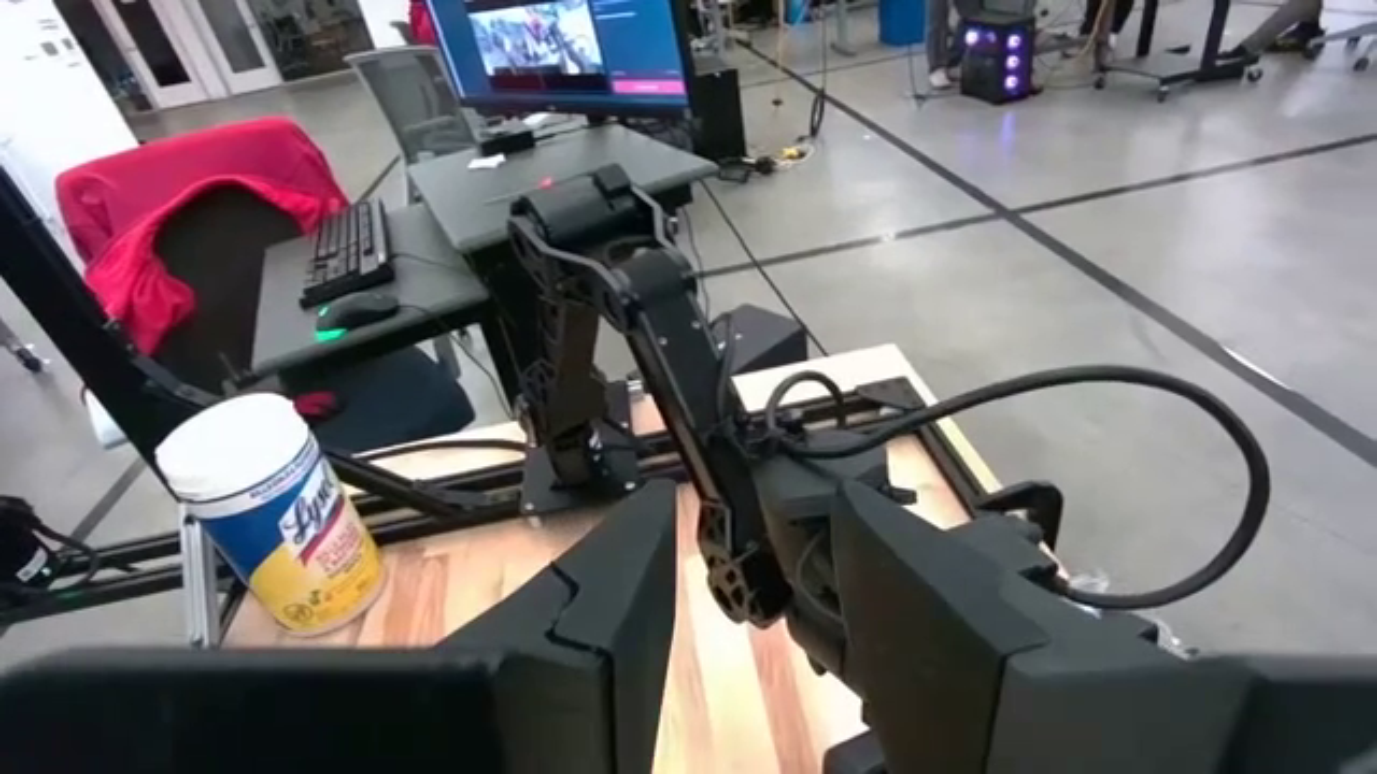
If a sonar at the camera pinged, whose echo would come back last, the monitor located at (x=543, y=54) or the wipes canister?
the monitor
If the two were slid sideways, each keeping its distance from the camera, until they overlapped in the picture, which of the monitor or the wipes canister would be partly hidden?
the monitor
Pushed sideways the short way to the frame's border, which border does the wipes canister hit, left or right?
left
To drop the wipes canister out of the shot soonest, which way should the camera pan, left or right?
right
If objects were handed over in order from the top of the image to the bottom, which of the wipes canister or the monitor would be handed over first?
the monitor
